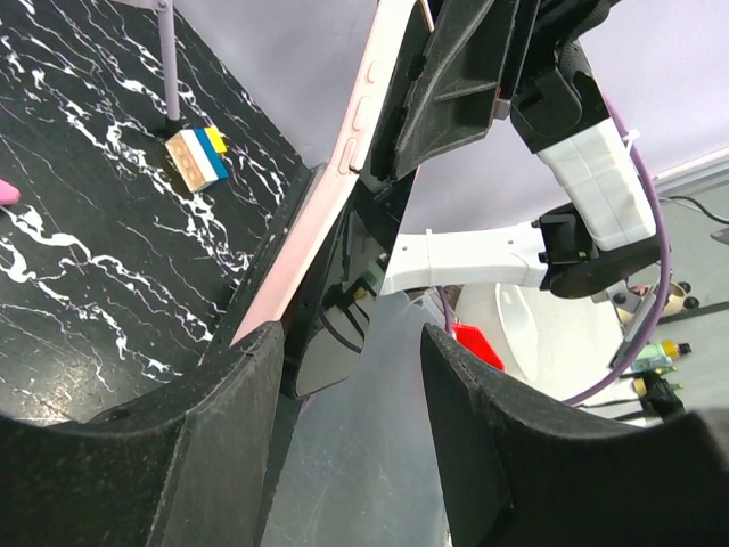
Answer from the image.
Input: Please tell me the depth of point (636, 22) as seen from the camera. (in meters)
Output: 0.551 m
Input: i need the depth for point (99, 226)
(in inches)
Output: 16.7 in
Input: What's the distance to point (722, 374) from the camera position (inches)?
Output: 88.5 in
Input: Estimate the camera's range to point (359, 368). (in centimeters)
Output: 69.2 cm
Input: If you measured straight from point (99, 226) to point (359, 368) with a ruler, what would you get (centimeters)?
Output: 41.3 cm
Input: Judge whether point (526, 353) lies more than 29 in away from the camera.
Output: yes
